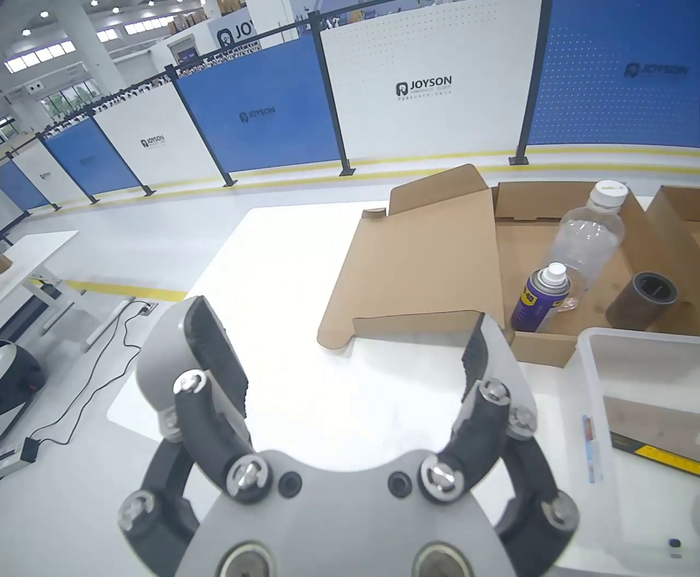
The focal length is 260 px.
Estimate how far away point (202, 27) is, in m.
2.281
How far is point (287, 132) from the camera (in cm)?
243.3
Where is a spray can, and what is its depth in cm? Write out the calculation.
Pixel: (548, 285)
Edges: (524, 287), (556, 309)
Size in the image = √((556 − 524)² + (309 − 287)²) = 39 px
Actual size ≈ 4.3 cm
Distance from the camera = focal length × actual size / size in the image = 260 × 4.3 / 39 = 28.7 cm
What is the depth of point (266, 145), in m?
2.594
